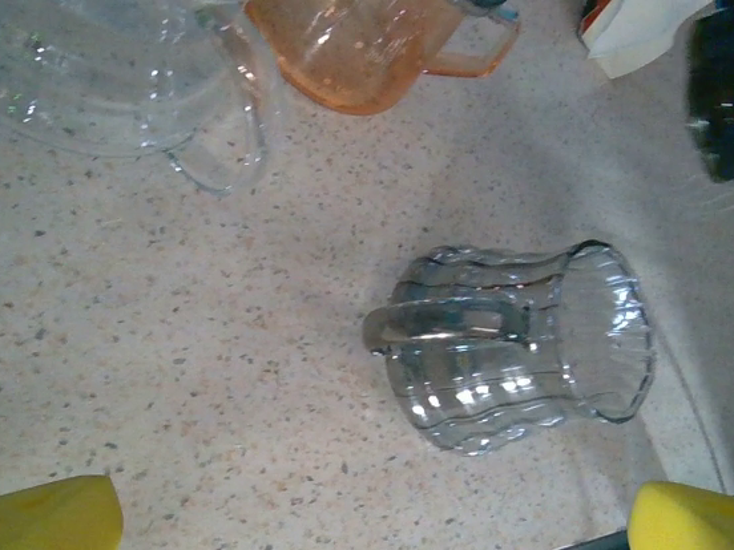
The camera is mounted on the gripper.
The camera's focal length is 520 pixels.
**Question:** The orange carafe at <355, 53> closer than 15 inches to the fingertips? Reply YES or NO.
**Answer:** YES

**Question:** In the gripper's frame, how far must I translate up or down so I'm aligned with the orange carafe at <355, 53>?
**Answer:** up 2.9 inches

